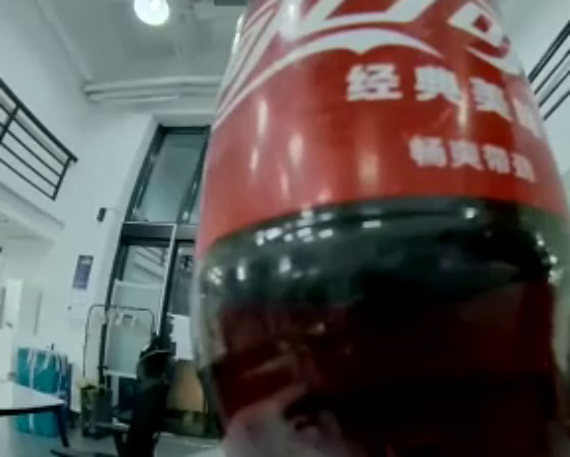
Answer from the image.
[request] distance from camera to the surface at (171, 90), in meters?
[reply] 4.71
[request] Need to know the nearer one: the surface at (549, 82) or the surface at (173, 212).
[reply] surface at (549, 82)
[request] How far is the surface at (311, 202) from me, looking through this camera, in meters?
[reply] 0.08
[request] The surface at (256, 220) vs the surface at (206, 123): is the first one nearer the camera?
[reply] yes
